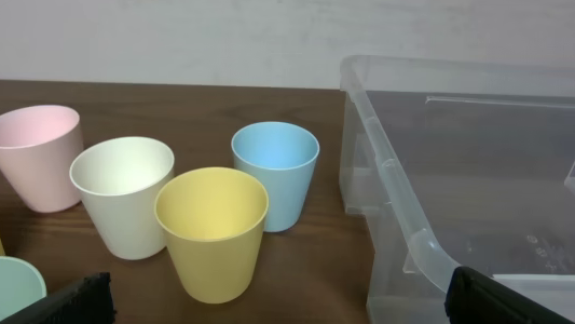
farthest of the spot at pixel x=487, y=170 and the spot at pixel x=207, y=123 ... the spot at pixel x=207, y=123
distance from camera to the spot at pixel x=320, y=28 ... 55.6 centimetres
more remote of the spot at pixel x=100, y=181 and the spot at pixel x=378, y=69 ... the spot at pixel x=378, y=69
camera range to the spot at pixel x=567, y=202 ... 39.7 centimetres
the spot at pixel x=42, y=84 camera range ... 55.6 centimetres
est. distance the spot at pixel x=378, y=69 to the spot at pixel x=567, y=202 ... 26.5 centimetres
